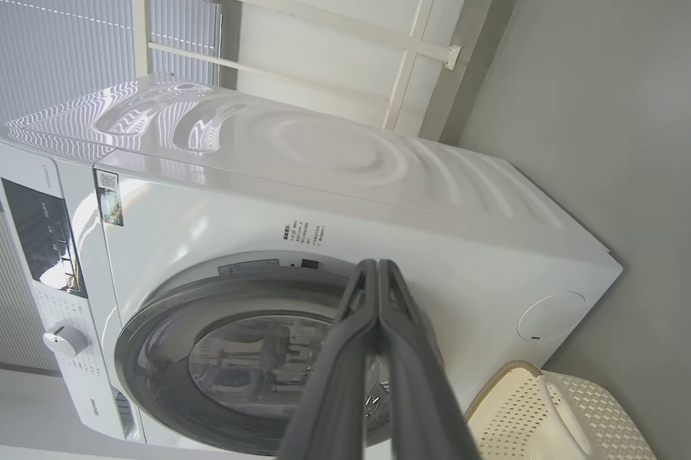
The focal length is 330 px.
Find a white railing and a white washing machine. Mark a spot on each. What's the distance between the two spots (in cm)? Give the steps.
White railing: pixel (417, 47), depth ≈ 99.9 cm
White washing machine: pixel (202, 200), depth ≈ 36.0 cm
Offset in the image plane ≈ 59.2 cm
Depth offset = 99.9 − 36.0 = 63.9 cm
Straight-line distance = √(offset in the image plane² + depth offset²) = √(59.2² + 63.9²) = 87.1 cm
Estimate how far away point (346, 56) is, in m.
1.043
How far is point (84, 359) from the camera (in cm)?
52.5
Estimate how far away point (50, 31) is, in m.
1.051
